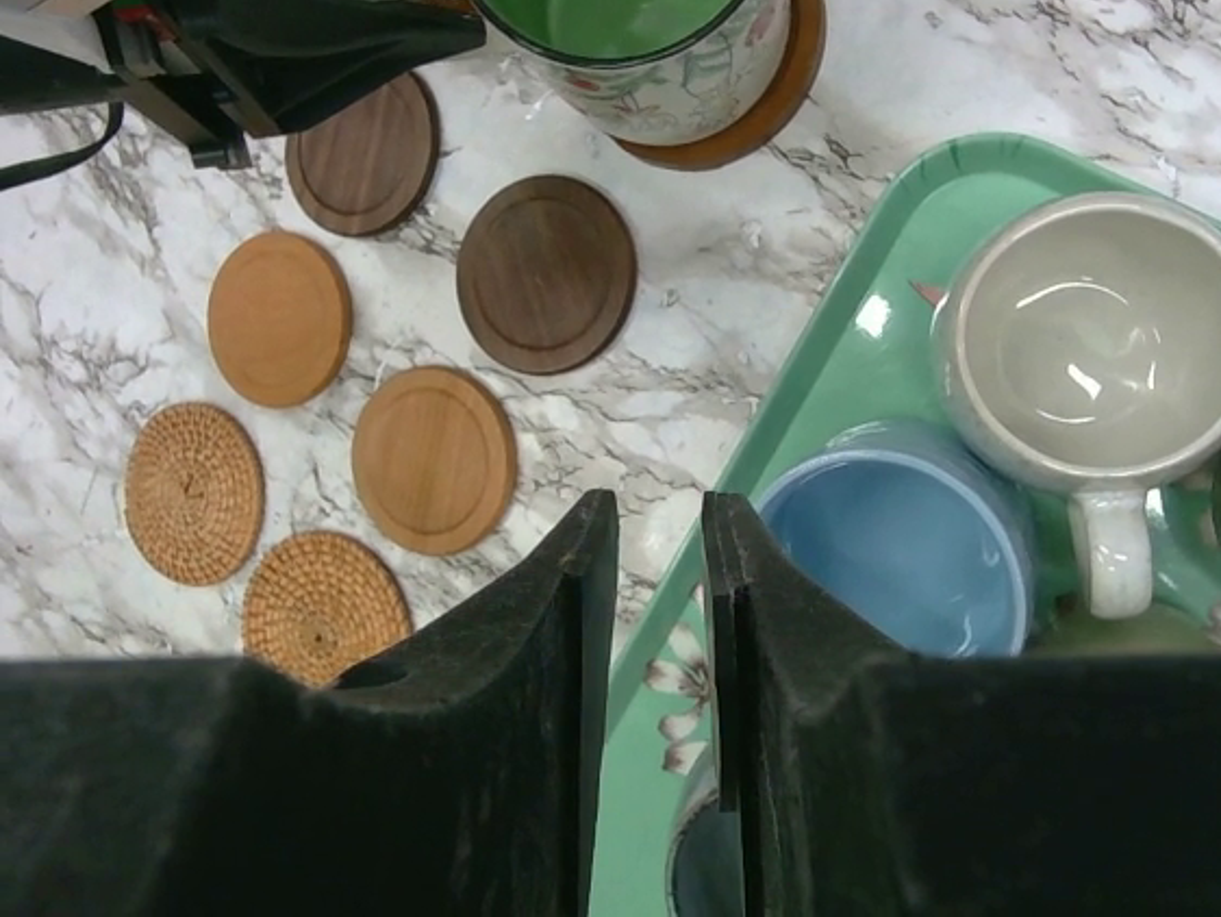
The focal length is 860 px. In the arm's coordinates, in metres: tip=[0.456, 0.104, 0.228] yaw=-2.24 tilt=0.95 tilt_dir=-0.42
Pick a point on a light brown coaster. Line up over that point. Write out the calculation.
Light brown coaster: at (277, 303)
Where the gripper would land: (799, 468)
Error right in the image ≈ -0.287 m
Error up in the image ≈ 0.076 m
Image right, in the arm's axes = (cos(yaw), sin(yaw)) = (cos(-2.24), sin(-2.24)) = (-0.620, -0.784)
Image up, in the arm's axes = (-sin(yaw), cos(yaw)) = (0.784, -0.620)
Move = error right × image right + error up × image up = -0.287 × (-0.620, -0.784) + 0.076 × (0.784, -0.620) = (0.238, 0.178) m
Target = tip + move = (0.456, 0.104) + (0.238, 0.178) = (0.694, 0.282) m
Length of the move = √(0.238² + 0.178²) = 0.297 m
Lined up to begin with (within 0.02 m)? 0.297 ≥ 0.02, so no
